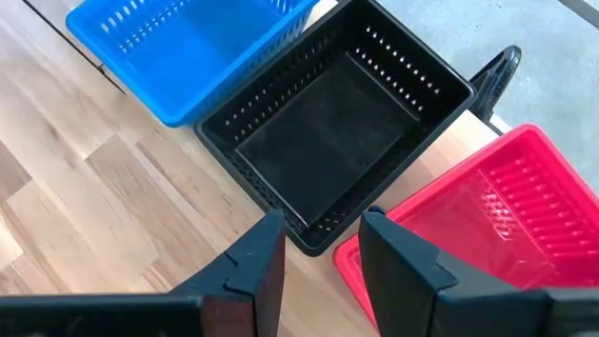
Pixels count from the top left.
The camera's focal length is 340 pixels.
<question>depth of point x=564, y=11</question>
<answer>1482 millimetres.</answer>
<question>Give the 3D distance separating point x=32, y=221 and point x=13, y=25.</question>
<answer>206 millimetres.</answer>
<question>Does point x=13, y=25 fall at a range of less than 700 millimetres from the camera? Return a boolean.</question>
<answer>True</answer>
